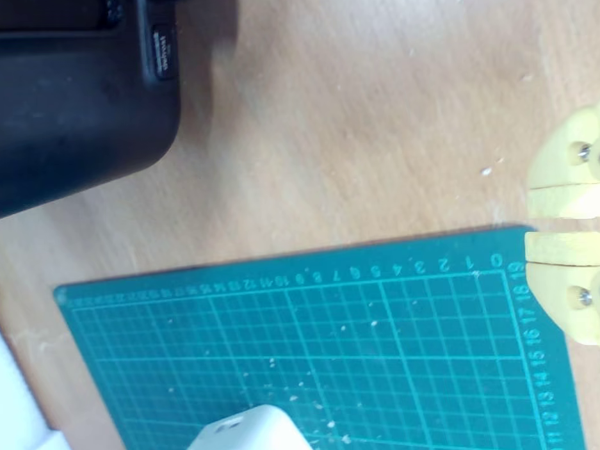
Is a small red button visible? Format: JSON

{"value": false}

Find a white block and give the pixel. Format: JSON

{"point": [254, 433]}

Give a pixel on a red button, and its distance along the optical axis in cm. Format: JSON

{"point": null, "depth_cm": null}

